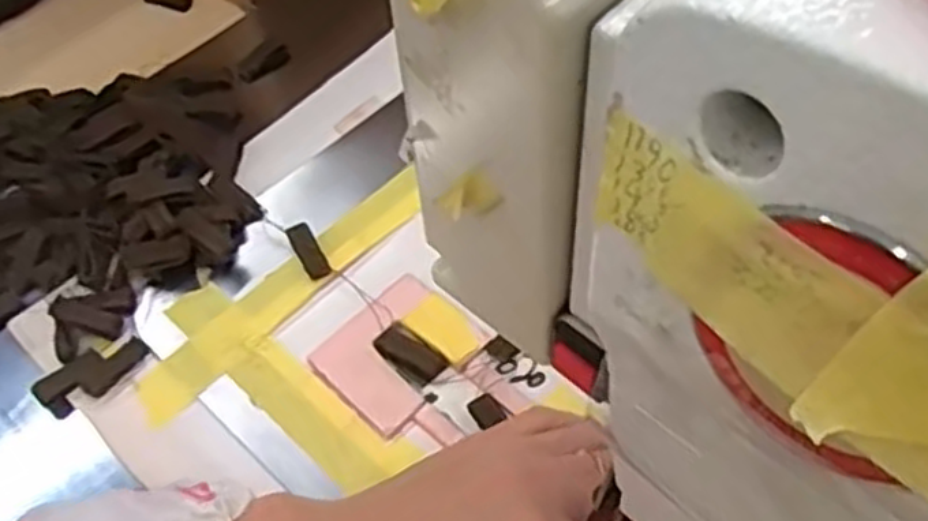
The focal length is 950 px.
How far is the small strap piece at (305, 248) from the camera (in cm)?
41.9
